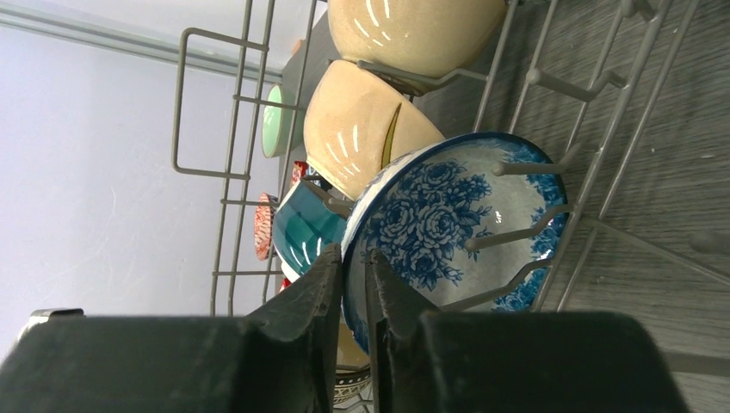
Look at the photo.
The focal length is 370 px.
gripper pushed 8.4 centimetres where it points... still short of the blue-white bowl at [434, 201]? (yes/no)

No.

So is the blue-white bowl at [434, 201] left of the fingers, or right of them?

Right.

